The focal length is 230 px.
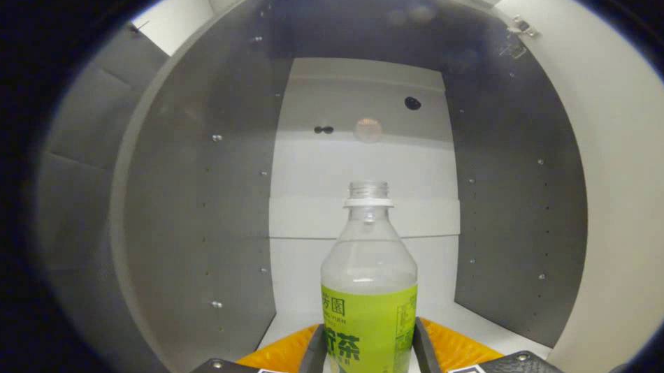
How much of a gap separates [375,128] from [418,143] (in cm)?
9.2

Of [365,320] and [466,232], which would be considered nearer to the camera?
[365,320]

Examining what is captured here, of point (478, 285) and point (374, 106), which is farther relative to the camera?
point (374, 106)

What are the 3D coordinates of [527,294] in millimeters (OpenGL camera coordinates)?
(250, -157, -172)

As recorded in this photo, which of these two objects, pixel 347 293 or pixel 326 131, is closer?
pixel 347 293

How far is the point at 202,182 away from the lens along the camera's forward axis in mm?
164

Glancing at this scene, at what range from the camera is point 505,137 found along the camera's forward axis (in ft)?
0.83

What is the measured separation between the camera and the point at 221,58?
15.4cm

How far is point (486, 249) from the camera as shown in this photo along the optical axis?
288mm

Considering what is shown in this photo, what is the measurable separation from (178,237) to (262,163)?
0.23m

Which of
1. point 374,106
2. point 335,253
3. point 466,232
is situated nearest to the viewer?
point 335,253

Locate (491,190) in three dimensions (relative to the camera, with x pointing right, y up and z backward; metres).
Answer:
(0.253, -0.002, -0.293)

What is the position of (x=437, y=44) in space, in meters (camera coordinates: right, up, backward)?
(0.206, 0.357, -0.348)

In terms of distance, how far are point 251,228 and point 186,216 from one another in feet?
0.50

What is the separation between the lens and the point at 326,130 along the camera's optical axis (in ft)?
1.38

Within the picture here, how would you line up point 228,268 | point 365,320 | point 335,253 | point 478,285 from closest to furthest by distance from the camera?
point 365,320 → point 335,253 → point 228,268 → point 478,285

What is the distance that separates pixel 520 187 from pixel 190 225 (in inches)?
14.67

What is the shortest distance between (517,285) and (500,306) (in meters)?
0.06

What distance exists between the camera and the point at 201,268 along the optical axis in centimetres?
14.9

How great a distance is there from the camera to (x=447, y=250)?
14.69 inches

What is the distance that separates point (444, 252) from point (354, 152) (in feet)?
0.92

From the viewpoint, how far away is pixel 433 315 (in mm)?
314

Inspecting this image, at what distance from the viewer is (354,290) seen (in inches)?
3.84
